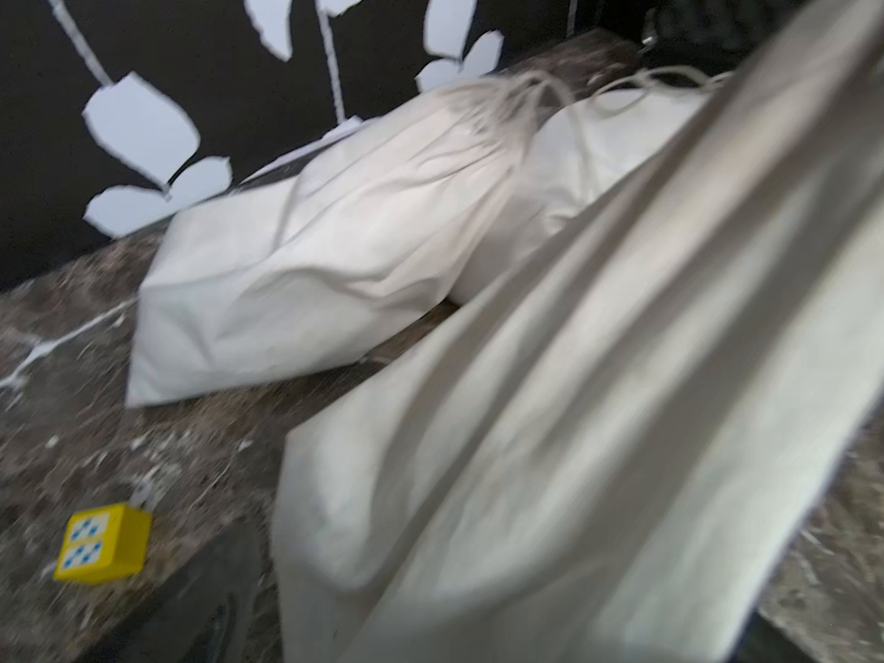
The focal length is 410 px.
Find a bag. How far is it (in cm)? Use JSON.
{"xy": [294, 270], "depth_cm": 21.7}
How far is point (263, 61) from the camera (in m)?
0.41
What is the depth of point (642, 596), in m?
0.07
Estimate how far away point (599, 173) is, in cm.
27.0
